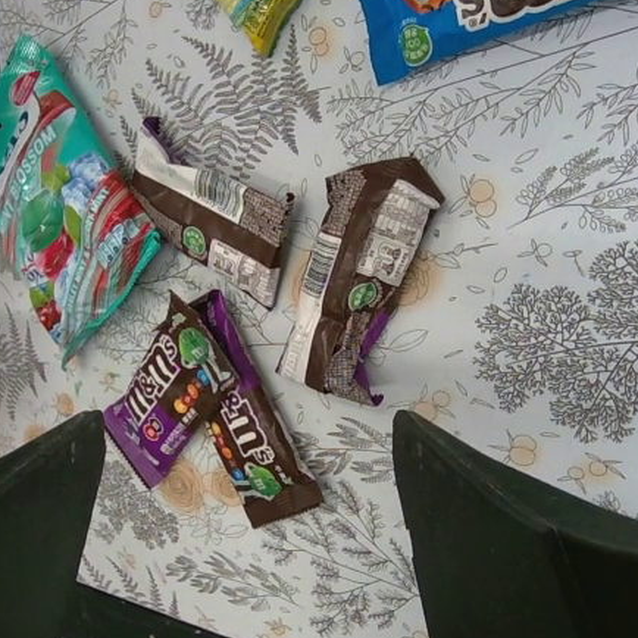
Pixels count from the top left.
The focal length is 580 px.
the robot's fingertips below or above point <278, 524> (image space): above
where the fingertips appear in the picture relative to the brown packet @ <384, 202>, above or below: below
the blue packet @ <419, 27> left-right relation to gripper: right
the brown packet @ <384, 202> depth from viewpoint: 25.3 centimeters
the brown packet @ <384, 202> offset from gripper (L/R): 5.9 centimeters to the right
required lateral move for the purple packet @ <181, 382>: left
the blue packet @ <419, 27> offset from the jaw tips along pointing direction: 17.1 centimeters
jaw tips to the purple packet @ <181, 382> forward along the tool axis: 11.9 centimeters
